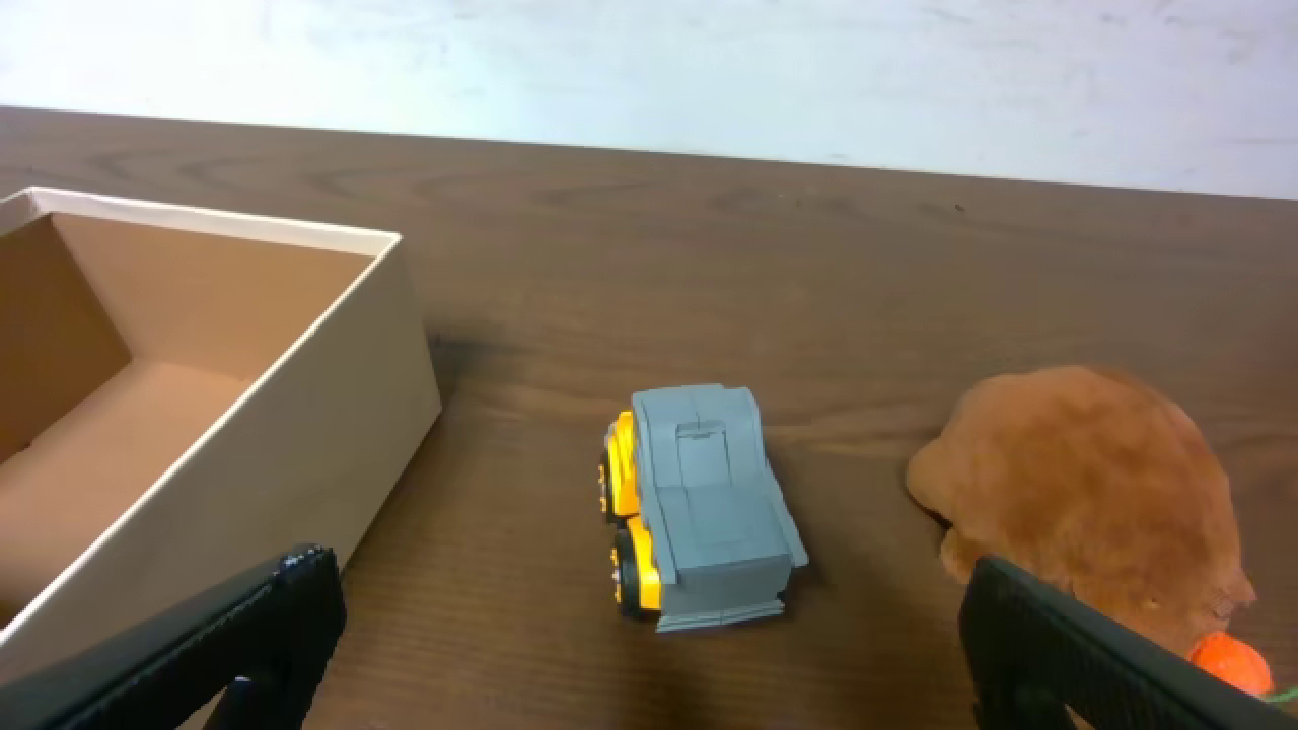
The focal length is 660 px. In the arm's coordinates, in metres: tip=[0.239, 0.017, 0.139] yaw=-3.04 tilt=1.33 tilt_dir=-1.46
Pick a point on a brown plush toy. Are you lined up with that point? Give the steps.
Brown plush toy: at (1069, 475)
Spot straight below the gripper: below the picture
Offset right in the picture ≈ 0.145 m
Offset up in the picture ≈ 0.102 m
Picture right, in the arm's axes = (cos(yaw), sin(yaw)) = (cos(-3.04), sin(-3.04)) = (-0.995, -0.101)
Picture up, in the arm's axes = (-sin(yaw), cos(yaw)) = (0.101, -0.995)
Move = offset right × picture right + offset up × picture up = 0.145 × (-0.995, -0.101) + 0.102 × (0.101, -0.995) = (-0.134, -0.116) m
New position = tip + move = (0.239, 0.017) + (-0.134, -0.116) = (0.105, -0.099) m
Distance to move = √((-0.134)² + (-0.116)²) = 0.177 m
Lined up (within 0.02 m)? 0.177 ≥ 0.02, so no
